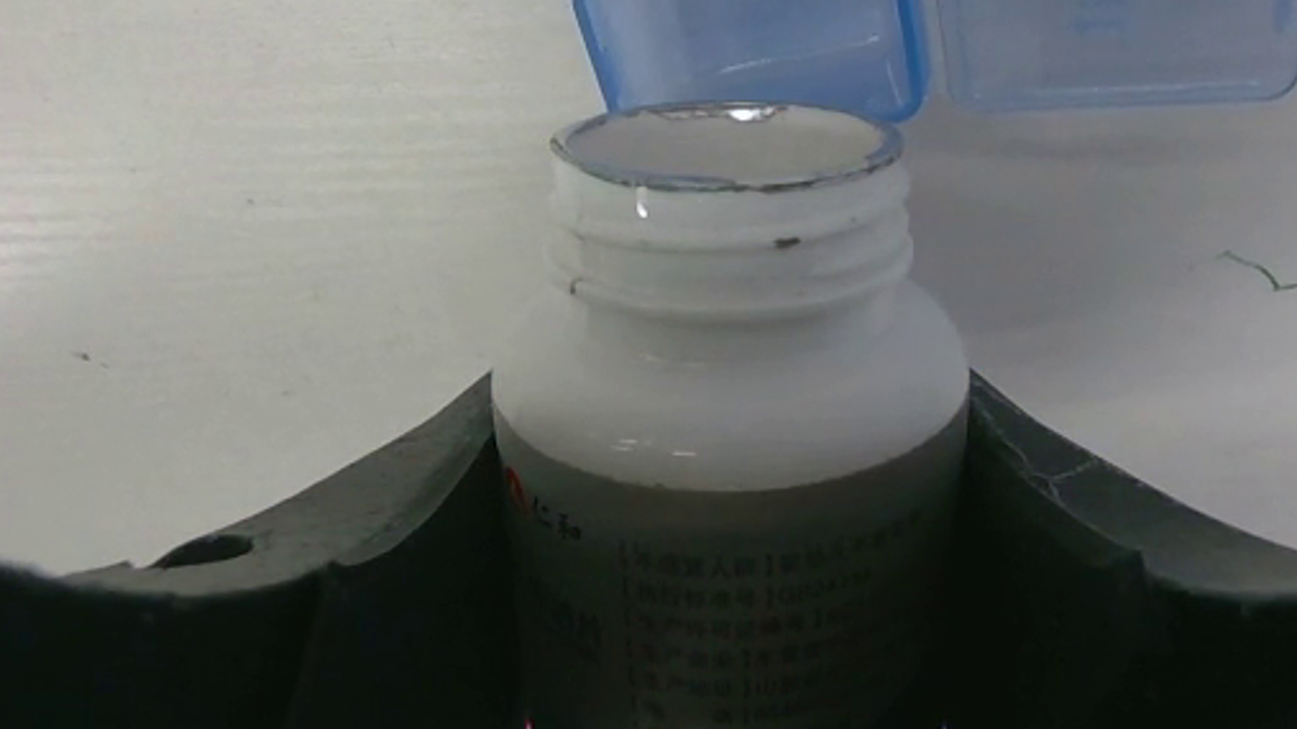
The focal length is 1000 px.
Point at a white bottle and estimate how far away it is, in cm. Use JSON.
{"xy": [730, 474], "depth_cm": 8.5}
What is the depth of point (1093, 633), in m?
0.068
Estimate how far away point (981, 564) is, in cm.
10.1
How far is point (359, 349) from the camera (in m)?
0.171
